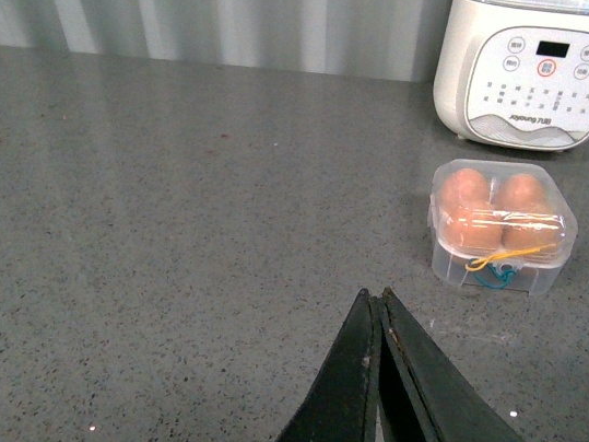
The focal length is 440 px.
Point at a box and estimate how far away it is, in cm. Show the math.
Location: (503, 225)
Endpoints: (428, 217), (576, 234)
Apparent span = sqrt((576 - 428)^2 + (234 - 217)^2) = 149 px
Actual span ≈ 10.7 cm
Depth = focal length * actual span / apparent span = 440 * 10.7 / 149 = 31.6 cm
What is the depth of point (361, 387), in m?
0.068
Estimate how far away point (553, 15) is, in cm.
45.1
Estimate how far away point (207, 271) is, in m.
0.338
